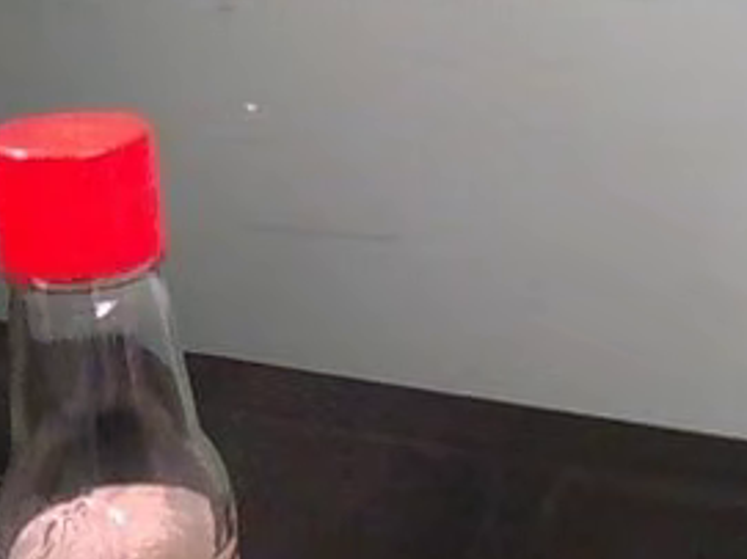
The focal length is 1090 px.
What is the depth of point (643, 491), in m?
0.393
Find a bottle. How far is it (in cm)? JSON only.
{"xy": [114, 513], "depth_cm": 20.3}
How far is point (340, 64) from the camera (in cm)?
73.5
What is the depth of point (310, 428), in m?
0.440
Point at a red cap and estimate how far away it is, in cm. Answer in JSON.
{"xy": [70, 183], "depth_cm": 18.5}
